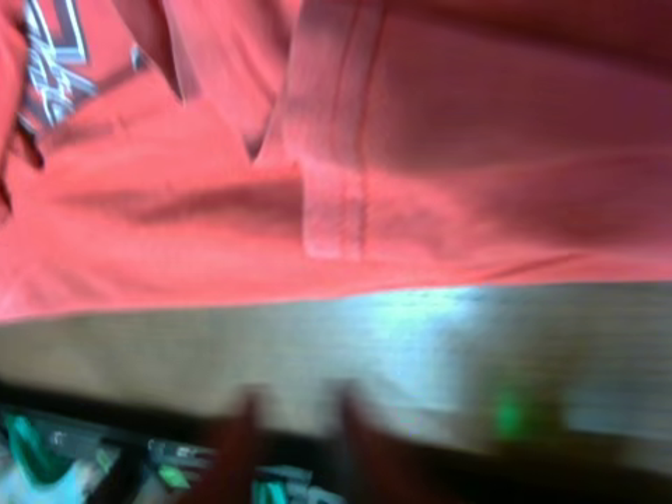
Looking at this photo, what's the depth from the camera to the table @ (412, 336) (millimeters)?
Roughly 204 millimeters.

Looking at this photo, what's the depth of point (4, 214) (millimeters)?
Roughly 228 millimeters.

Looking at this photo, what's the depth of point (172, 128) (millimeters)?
Roughly 172 millimeters.

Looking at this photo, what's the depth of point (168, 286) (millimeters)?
Roughly 221 millimeters.

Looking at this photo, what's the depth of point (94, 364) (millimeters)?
Roughly 301 millimeters.

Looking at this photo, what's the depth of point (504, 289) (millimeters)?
Roughly 178 millimeters.

